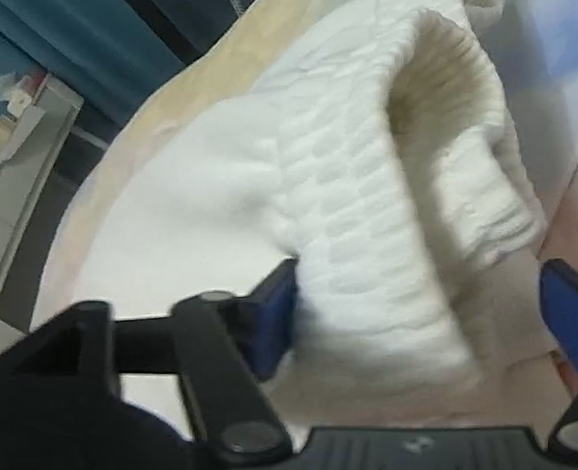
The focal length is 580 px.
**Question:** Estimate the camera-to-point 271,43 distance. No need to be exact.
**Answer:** 0.5 metres

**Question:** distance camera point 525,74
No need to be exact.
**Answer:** 0.2 metres

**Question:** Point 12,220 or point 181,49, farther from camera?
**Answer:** point 12,220

